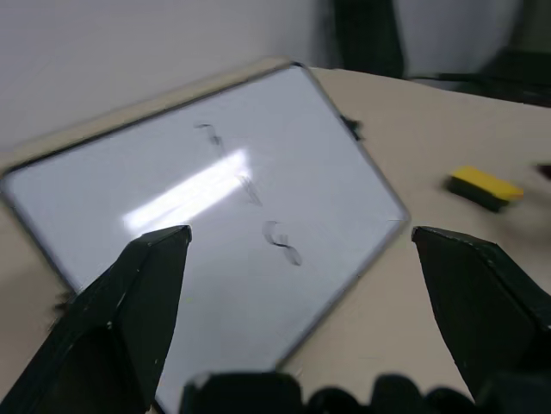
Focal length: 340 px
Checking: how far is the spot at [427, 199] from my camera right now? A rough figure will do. 41 centimeters
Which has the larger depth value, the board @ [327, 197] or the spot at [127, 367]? The board @ [327, 197]
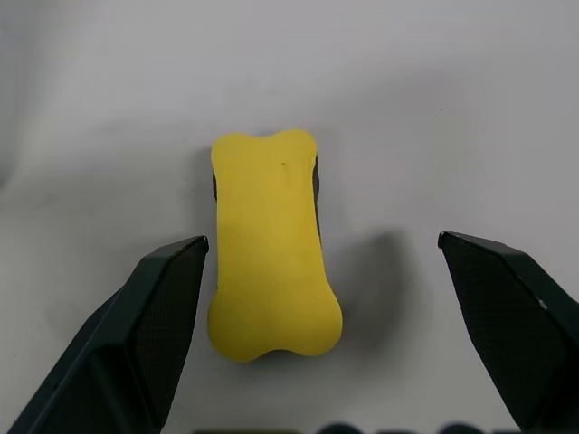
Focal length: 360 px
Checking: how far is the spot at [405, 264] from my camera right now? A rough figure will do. 11 centimeters
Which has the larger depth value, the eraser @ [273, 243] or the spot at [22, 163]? The spot at [22, 163]
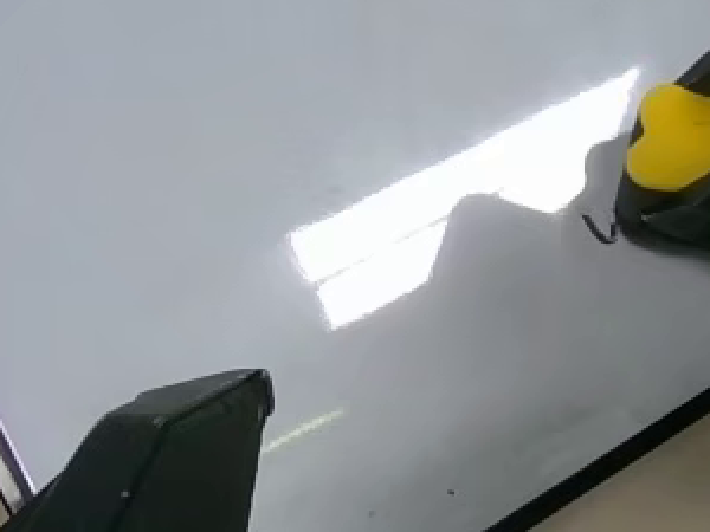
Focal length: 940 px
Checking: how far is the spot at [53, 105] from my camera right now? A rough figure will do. 15 centimeters
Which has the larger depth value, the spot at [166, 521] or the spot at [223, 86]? The spot at [223, 86]
